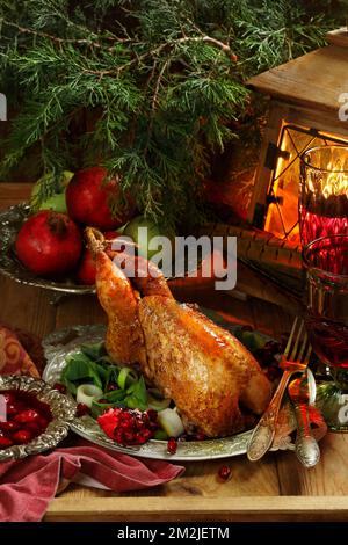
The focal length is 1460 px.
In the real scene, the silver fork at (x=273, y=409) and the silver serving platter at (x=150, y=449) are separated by 0.5 feet, point to point.
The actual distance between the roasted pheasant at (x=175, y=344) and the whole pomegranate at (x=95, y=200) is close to 1.2 feet.
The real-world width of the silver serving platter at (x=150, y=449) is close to 0.7 feet.
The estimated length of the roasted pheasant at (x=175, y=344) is 1.0 feet.
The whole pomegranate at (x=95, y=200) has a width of 0.3 feet.
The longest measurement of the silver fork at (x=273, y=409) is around 0.6 feet.
